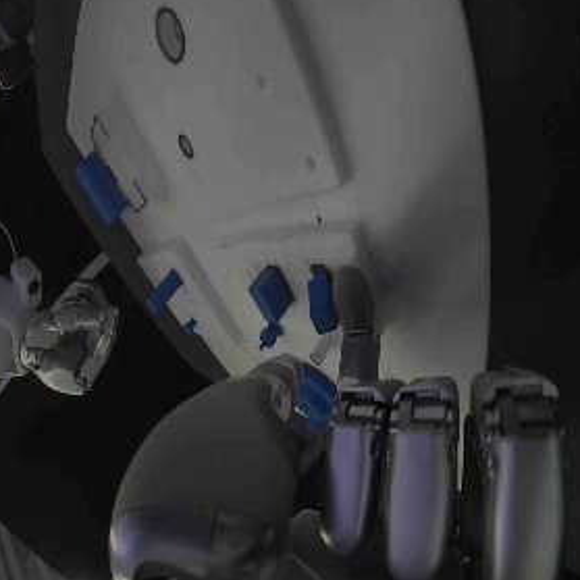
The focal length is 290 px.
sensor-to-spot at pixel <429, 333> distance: 12 cm.
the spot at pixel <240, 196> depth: 15 cm.
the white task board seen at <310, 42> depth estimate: 9 cm.
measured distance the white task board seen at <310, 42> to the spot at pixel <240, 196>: 7 cm.
